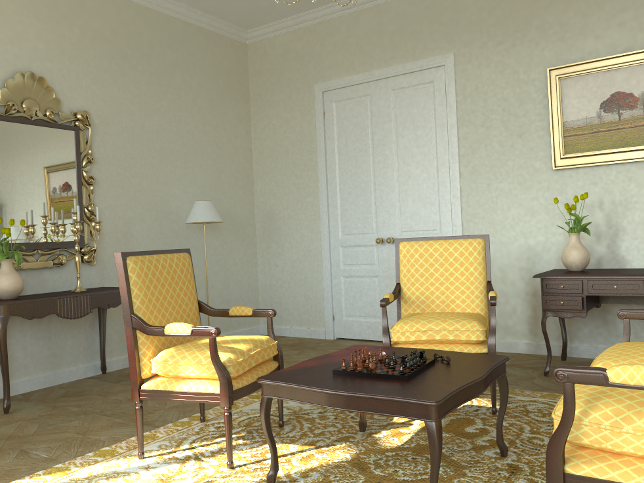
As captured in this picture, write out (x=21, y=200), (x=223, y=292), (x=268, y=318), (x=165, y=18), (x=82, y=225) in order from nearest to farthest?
(x=268, y=318) → (x=21, y=200) → (x=82, y=225) → (x=165, y=18) → (x=223, y=292)

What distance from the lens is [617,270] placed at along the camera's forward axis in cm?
441

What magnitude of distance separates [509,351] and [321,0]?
3.99 metres

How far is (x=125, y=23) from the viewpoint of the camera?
554 centimetres

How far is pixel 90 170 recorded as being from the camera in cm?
518

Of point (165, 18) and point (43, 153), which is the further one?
point (165, 18)

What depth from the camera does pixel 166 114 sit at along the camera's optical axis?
591cm

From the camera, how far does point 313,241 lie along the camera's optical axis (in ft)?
21.4

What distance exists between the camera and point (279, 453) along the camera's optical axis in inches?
119

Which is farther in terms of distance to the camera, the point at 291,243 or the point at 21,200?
the point at 291,243

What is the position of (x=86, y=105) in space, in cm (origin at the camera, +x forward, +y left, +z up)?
(517, 209, 121)

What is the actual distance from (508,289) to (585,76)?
1.94 m

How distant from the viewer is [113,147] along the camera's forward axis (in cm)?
538

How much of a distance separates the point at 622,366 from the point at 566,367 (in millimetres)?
145

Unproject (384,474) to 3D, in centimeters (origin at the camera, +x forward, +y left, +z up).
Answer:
(270, -29, -108)

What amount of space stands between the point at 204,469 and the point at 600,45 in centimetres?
442

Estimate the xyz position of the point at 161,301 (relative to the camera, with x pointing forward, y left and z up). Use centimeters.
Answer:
(321, 89, -33)

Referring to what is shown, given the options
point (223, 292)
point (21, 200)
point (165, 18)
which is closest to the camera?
point (21, 200)

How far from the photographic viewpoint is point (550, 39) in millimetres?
5016

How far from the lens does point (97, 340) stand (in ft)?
17.0

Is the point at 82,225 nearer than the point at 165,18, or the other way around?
the point at 82,225

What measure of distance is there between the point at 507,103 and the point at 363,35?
1.75 metres

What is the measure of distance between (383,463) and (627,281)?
2.32 metres
